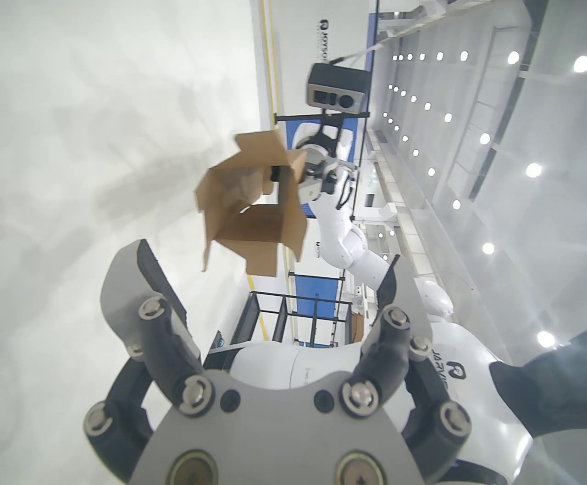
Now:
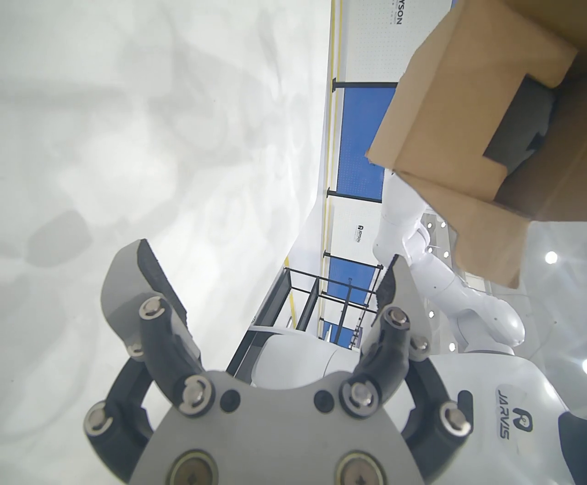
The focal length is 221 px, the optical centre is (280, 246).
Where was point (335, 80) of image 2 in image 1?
[276, 114]
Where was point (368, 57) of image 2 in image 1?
[302, 93]
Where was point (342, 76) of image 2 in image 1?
[282, 111]
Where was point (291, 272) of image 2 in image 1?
[258, 294]
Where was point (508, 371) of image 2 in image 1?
[439, 333]
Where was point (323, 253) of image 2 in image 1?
[288, 273]
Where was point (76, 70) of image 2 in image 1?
[57, 122]
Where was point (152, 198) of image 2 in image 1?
[114, 214]
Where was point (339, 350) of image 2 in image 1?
[303, 349]
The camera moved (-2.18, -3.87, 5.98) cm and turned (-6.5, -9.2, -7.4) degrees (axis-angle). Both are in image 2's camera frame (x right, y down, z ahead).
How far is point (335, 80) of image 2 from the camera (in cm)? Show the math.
Match in image 1: (276, 114)
Lens distortion: small
Corrected for the turn = (276, 114) rotated by (6.5, 9.2, 7.4) degrees = (333, 78)
Shift in x = 333 - 335 = -2 px, too small to triangulate
Depth by eye: about 250.6 cm
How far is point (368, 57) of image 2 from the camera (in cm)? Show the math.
Match in image 1: (302, 93)
Lens distortion: too large to triangulate
Depth by eye: about 223.8 cm
